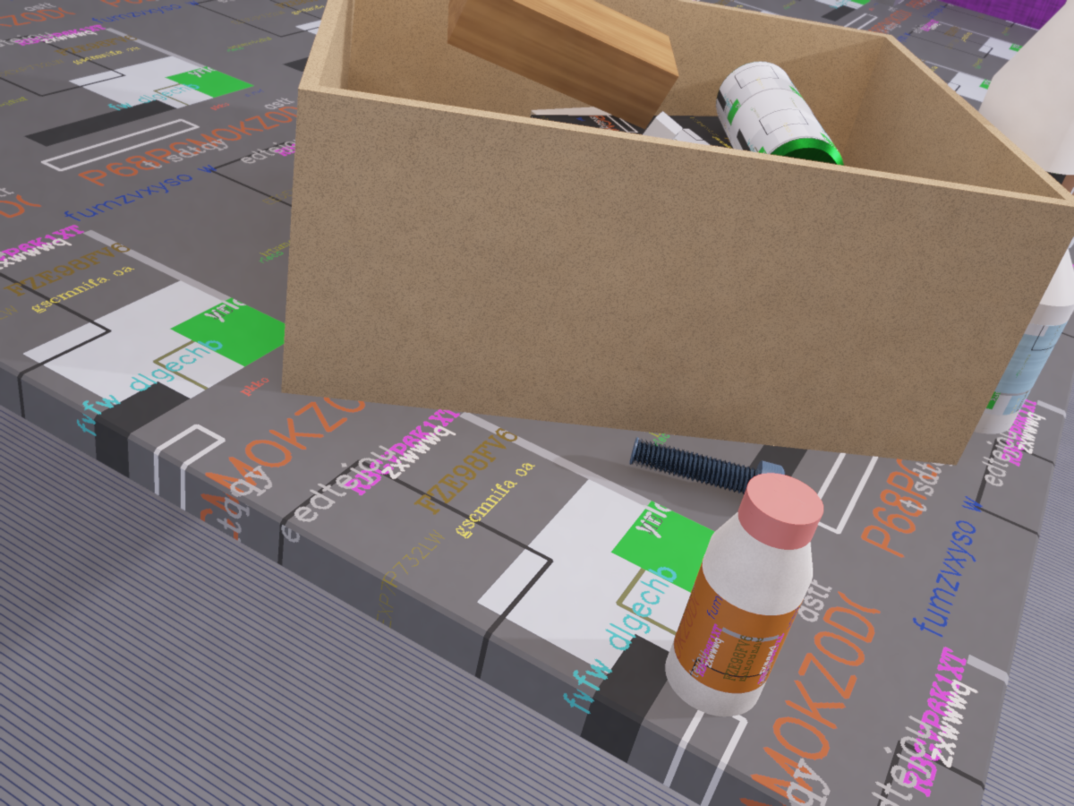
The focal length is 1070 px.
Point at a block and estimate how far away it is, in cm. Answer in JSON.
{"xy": [571, 50], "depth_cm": 68.4}
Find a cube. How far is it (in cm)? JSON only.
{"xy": [663, 127], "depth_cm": 68.3}
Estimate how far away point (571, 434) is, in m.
0.600
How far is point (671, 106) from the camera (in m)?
0.807
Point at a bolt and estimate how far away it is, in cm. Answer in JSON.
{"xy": [699, 466], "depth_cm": 57.0}
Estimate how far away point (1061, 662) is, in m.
1.502
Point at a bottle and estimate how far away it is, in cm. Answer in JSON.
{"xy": [745, 597], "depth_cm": 41.5}
